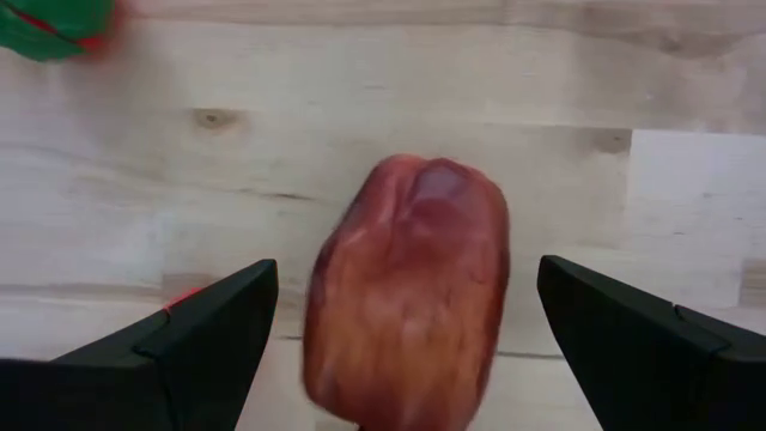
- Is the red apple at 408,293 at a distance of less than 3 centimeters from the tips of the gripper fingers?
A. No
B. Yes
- B. Yes
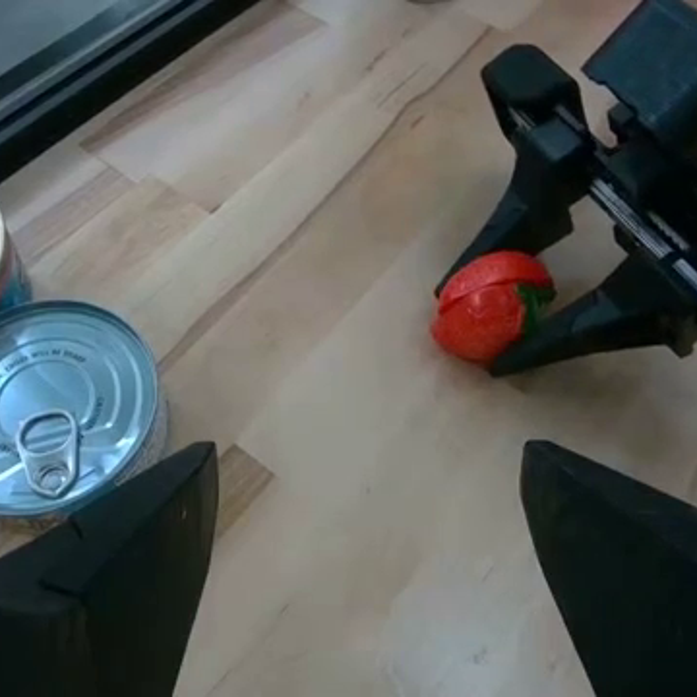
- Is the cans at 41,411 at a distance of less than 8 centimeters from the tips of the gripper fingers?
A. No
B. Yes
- A. No
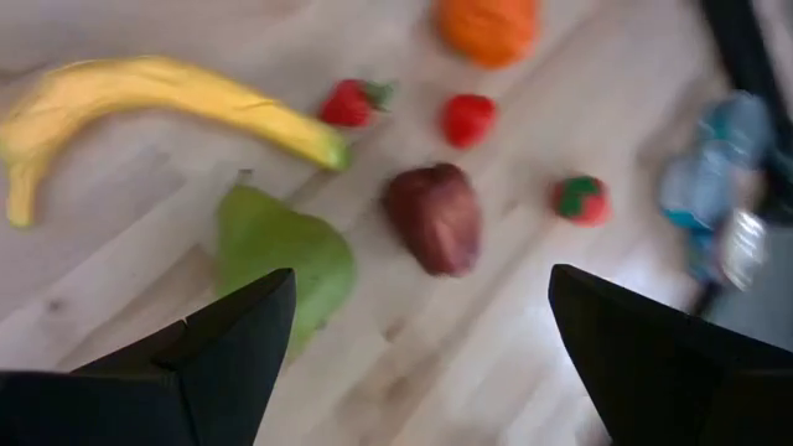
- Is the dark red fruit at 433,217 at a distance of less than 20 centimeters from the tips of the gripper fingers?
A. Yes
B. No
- A. Yes
